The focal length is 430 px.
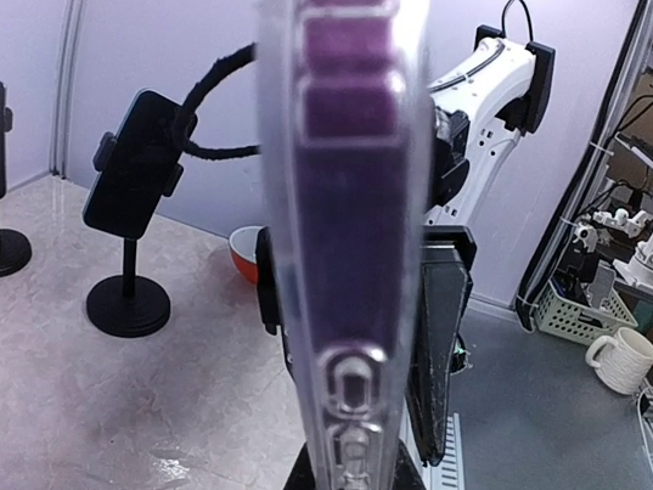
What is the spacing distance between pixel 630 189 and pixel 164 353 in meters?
0.796

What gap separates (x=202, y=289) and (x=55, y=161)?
0.539 metres

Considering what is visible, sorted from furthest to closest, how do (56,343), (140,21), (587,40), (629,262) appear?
1. (629,262)
2. (140,21)
3. (587,40)
4. (56,343)

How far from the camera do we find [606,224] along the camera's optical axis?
3.442ft

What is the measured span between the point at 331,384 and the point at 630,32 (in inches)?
31.49

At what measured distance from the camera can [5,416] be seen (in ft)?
1.040

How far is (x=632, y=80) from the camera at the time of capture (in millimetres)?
554

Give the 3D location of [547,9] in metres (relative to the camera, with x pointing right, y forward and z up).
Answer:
(0.357, 0.563, 0.388)

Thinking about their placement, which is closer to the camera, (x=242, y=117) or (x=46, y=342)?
(x=46, y=342)

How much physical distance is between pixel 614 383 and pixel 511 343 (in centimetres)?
21.0

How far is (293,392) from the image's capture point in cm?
47.7

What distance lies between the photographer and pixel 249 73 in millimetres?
694

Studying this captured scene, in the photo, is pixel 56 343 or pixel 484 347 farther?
pixel 484 347

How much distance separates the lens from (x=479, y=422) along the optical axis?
49.4 cm

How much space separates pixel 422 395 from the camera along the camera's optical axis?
15.9 cm

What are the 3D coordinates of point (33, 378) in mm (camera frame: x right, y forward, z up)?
(-314, 370, -141)

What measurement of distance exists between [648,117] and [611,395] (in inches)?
18.81

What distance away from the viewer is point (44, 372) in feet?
1.254

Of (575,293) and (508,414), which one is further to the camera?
(575,293)

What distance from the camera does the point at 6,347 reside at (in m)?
0.387

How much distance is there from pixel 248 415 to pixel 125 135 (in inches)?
12.10

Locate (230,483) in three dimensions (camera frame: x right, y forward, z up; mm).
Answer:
(-91, 349, -219)

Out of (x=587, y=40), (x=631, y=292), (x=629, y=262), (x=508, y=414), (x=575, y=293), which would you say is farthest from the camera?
(x=629, y=262)
